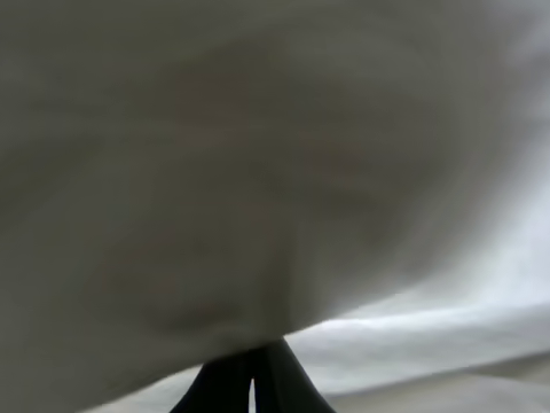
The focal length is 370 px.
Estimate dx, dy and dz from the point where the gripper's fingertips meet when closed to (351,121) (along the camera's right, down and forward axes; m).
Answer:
(0.024, -0.053, -0.012)

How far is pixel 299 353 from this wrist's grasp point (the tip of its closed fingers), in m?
0.022

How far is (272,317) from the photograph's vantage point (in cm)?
10.0

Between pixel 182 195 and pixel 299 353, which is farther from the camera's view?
pixel 299 353

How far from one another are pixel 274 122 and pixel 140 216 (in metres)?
0.036

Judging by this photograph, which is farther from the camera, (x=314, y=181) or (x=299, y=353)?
(x=299, y=353)

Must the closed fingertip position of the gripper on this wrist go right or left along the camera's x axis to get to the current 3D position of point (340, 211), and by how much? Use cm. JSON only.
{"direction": "right", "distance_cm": 2.3}

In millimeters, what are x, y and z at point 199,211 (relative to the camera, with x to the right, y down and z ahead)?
(-17, 1, 84)

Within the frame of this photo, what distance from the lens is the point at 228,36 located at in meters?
0.069

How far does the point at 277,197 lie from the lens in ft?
0.288

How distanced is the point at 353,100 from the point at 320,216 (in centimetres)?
2.8

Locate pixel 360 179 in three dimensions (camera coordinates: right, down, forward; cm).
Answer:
(2.0, -0.6, 8.9)

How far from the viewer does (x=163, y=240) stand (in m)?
0.084

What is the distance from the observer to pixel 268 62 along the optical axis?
73 mm

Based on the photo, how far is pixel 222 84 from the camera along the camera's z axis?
0.243ft

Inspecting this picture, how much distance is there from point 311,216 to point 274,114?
0.027 metres

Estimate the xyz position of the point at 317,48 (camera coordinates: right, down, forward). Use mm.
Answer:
(8, -31, 74)

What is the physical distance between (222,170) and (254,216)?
0.014m

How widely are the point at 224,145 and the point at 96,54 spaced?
0.030 m

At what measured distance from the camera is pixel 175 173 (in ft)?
0.263

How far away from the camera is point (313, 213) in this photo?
0.299 ft

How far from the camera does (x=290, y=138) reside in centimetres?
8.2
